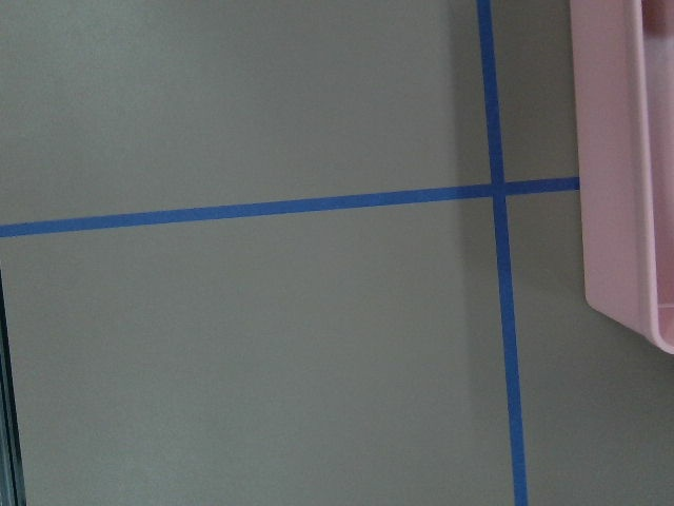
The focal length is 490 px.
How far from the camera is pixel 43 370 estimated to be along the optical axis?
1.281 feet

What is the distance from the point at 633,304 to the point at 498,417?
5.50 inches

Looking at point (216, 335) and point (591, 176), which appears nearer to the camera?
point (591, 176)

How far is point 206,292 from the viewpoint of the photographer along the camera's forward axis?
382 mm

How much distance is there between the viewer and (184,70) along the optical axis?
0.374 m

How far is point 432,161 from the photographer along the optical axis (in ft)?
1.210

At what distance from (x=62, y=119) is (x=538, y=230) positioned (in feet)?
1.231

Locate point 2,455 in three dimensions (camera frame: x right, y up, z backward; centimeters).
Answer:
(-27.0, -16.1, -39.3)

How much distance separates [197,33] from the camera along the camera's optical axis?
372mm

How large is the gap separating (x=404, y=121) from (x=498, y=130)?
0.070 m

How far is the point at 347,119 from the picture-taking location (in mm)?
370

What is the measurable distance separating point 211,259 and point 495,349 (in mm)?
229

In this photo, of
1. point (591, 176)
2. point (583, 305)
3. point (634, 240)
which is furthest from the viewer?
point (583, 305)

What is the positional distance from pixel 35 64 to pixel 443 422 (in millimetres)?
421

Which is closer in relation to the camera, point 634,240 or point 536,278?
point 634,240

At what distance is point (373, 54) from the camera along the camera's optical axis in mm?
367

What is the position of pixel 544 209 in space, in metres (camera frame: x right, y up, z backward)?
(0.155, 0.035, -0.367)

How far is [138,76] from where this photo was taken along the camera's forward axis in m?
0.376

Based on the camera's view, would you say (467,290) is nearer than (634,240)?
No

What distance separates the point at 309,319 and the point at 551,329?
0.604 feet

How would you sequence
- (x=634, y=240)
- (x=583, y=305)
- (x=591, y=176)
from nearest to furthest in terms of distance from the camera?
(x=634, y=240) → (x=591, y=176) → (x=583, y=305)

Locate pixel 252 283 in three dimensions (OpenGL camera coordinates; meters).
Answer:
(-0.066, -0.021, -0.380)

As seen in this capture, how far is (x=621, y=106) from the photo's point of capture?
0.940 ft
